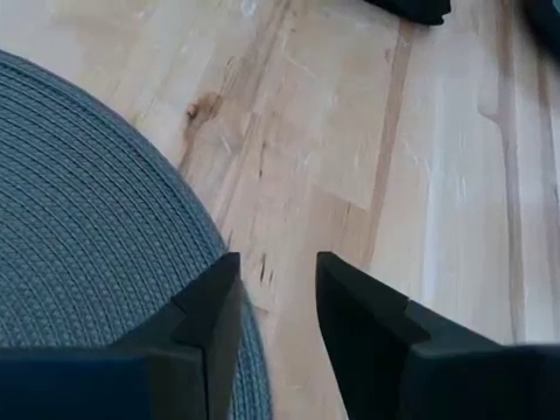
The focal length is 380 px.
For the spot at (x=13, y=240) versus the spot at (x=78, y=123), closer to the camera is the spot at (x=13, y=240).
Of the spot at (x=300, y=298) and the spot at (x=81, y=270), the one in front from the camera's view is the spot at (x=81, y=270).
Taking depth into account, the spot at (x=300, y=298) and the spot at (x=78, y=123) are 6 inches apart.
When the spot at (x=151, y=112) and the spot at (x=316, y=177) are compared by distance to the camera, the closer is the spot at (x=151, y=112).
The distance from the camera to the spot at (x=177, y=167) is 8 inches.
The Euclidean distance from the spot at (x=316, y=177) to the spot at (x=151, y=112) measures 4 inches.
